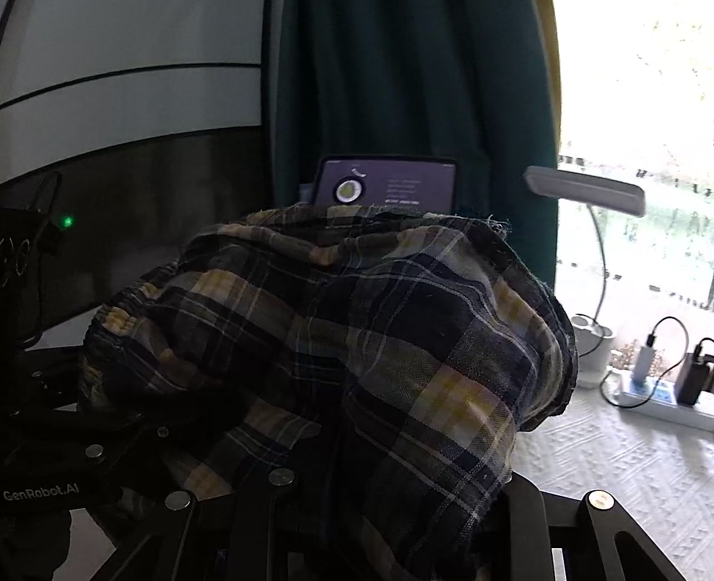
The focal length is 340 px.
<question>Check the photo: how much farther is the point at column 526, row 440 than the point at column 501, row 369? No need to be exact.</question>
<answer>0.26 meters</answer>
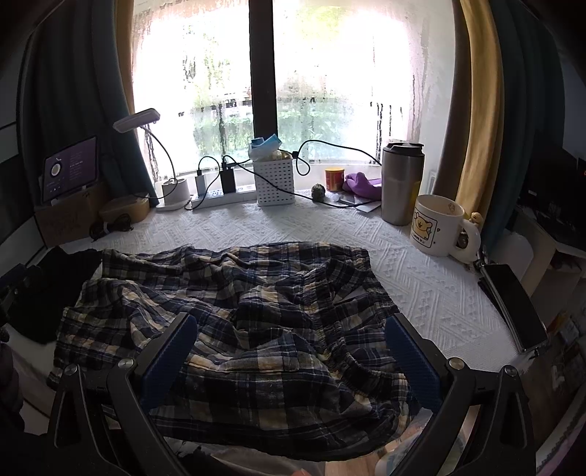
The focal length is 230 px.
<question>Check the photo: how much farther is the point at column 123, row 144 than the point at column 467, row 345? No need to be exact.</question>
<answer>0.28 meters</answer>
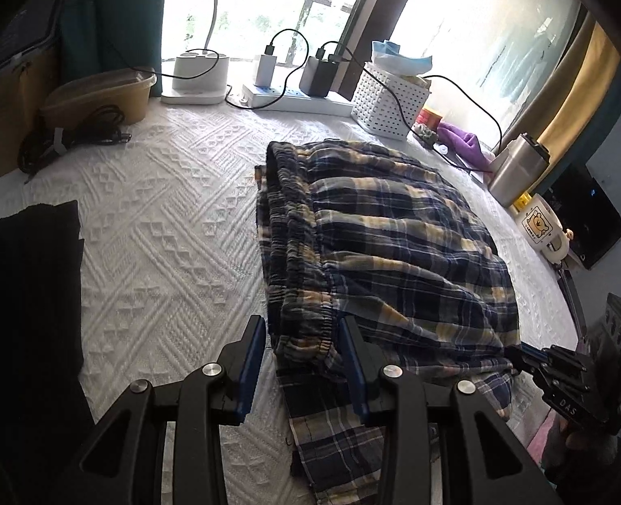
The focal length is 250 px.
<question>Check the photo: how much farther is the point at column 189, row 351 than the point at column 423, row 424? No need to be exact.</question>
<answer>0.07 meters</answer>
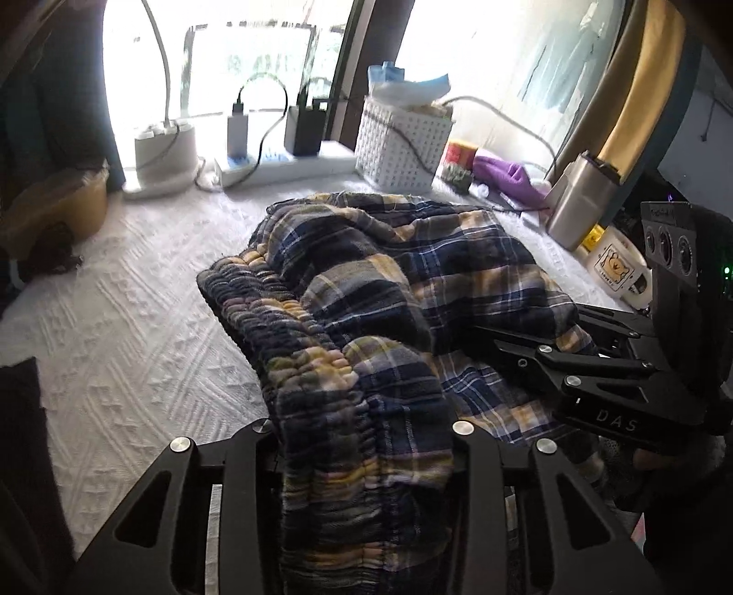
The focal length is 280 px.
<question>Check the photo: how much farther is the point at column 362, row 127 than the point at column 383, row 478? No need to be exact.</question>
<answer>0.27 meters</answer>
